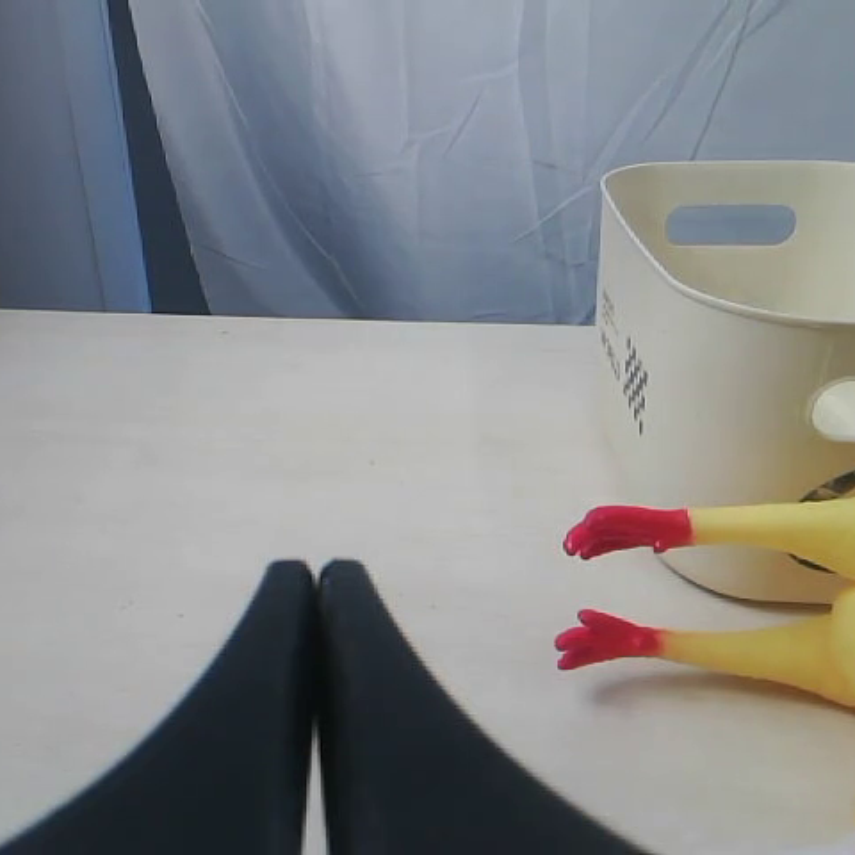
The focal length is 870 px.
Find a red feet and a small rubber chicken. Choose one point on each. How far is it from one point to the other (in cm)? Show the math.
Red feet: pixel (606, 636), depth ≈ 34.4 cm
Small rubber chicken: pixel (829, 654), depth ≈ 32.9 cm
Difference across the image ≈ 7.7 cm
Depth difference = 34.4 - 32.9 = 1.5 cm
Distance = √(difference across the image² + depth difference²) = √(7.7² + 1.5²) = 7.8 cm
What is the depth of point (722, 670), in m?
0.35
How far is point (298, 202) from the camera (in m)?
0.90
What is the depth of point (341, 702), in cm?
8.4
